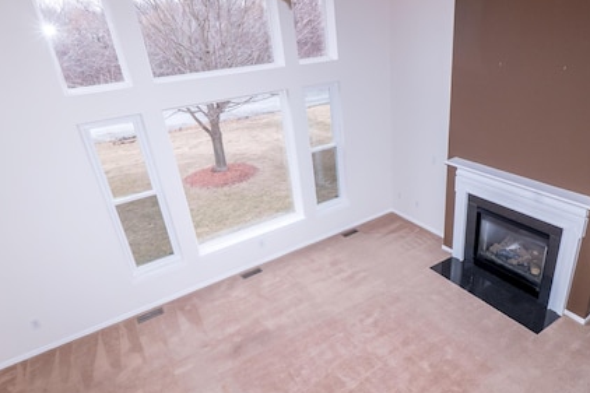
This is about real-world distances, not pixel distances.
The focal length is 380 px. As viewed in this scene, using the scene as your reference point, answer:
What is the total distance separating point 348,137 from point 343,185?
0.72 m

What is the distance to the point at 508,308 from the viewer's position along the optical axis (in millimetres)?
3769

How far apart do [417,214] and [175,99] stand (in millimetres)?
3643

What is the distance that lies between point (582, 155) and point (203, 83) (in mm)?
3807

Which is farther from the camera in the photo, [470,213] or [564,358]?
[470,213]

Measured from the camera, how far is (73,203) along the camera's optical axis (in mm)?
4064

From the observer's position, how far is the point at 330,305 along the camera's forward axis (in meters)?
4.24

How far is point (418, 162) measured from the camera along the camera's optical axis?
210 inches

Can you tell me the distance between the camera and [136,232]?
5.82 metres

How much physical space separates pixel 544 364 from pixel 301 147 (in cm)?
359

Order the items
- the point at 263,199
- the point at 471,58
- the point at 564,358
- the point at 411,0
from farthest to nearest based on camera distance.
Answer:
1. the point at 263,199
2. the point at 411,0
3. the point at 471,58
4. the point at 564,358

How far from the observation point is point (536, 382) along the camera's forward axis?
2929mm

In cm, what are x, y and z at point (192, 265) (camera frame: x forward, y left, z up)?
(481, 119, -83)

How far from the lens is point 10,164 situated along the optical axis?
3.75 m

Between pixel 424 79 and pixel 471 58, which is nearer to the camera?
pixel 471 58

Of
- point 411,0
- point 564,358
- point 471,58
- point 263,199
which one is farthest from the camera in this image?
point 263,199

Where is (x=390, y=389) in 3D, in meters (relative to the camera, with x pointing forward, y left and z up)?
(3.13, -0.83, -1.66)

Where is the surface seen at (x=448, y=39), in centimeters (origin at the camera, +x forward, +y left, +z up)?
(431, -182, 185)

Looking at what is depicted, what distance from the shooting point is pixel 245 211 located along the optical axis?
24.5ft

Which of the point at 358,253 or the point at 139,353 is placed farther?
the point at 358,253

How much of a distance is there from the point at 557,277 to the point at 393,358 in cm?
190

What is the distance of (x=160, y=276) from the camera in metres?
4.67

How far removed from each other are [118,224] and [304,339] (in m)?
2.29
